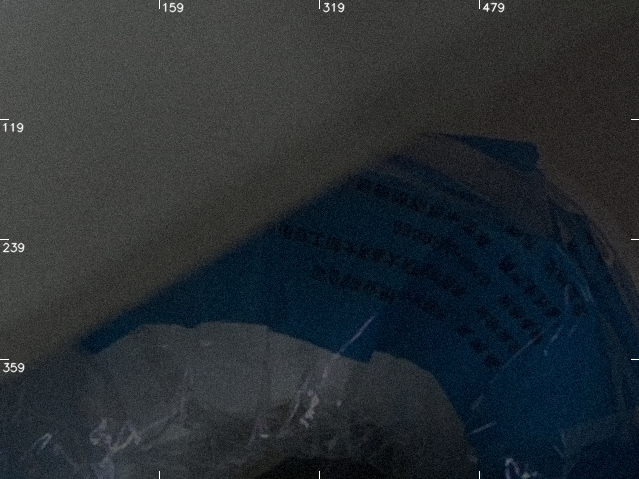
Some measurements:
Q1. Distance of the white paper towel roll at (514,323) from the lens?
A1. 10.9 cm.

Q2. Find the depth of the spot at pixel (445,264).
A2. Estimated at 11.1 cm.

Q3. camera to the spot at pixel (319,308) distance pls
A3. Close to 11.5 cm.

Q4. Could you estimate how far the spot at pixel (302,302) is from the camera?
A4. I'd estimate 11.6 cm.

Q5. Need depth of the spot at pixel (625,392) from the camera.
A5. Approximately 10.9 cm.

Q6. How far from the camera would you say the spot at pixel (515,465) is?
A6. Around 10.7 cm.

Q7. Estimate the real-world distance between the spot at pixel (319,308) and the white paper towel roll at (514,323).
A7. My estimate is 2.5 cm.

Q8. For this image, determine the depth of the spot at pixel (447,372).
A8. Close to 11.1 cm.

